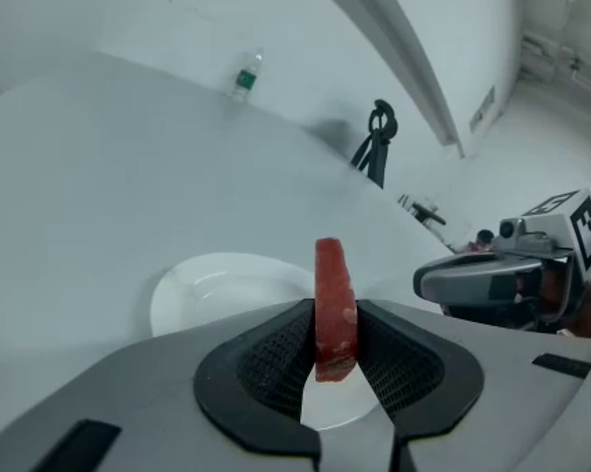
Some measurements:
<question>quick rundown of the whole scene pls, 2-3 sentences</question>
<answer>Wrist view over a white surface, with a reddish elongated piece pinched between two black textured fingers above a white plate. A clear bottle with a green label and a black claw-like tool are further back. Another gripper-like device with a black-and-white marker is on the right.</answer>
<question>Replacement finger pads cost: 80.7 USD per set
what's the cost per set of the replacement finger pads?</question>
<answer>80.7 USD</answer>
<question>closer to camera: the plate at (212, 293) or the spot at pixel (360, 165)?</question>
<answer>plate at (212, 293)</answer>
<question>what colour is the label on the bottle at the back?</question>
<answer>The bottle's label is green.</answer>
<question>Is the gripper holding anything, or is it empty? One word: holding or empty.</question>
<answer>Holding</answer>
